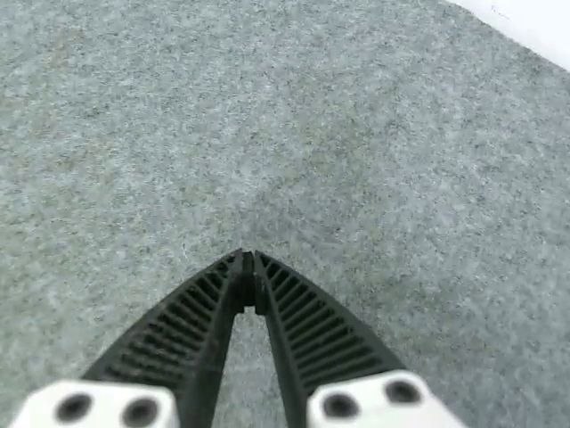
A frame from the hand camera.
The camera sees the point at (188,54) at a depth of 222 millimeters.
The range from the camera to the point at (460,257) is 178 millimeters.
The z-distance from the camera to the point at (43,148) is 203 millimeters.
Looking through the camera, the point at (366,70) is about 215 millimeters away.
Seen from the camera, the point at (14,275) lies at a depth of 179 millimeters.
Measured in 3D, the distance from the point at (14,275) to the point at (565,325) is 235 millimeters.
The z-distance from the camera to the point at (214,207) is 189 millimeters.
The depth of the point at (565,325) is 166 millimeters.
